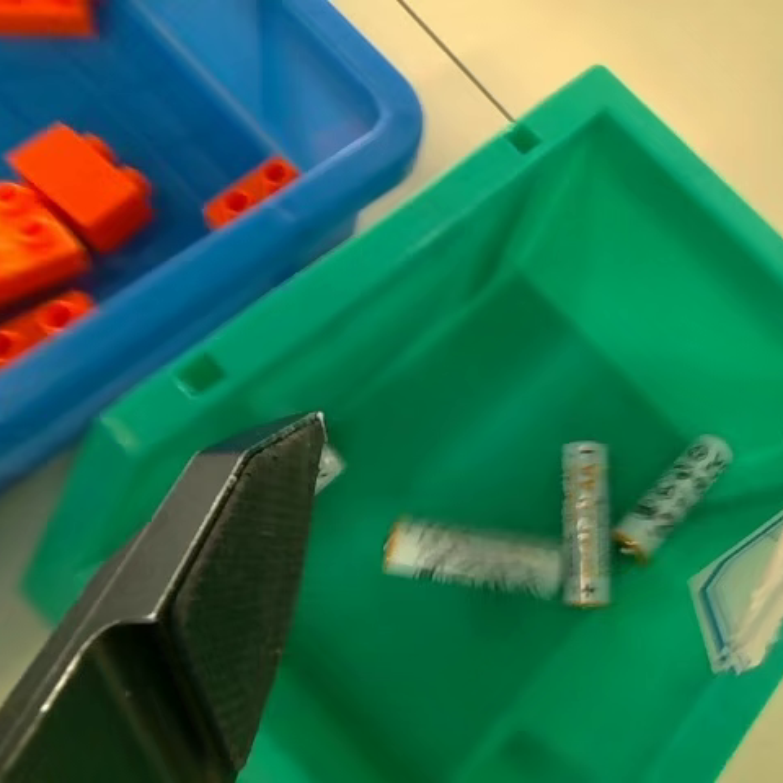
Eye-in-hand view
Should the grey-silver battery go down or up in the frame in order to reach the long studded orange brick located at (x=100, y=196)?
up

Measured against the long studded orange brick located at (x=100, y=196), does the grey-silver battery sit left or right in the frame?
right

Is the measured width of the grey-silver battery above 3 centimeters?
no

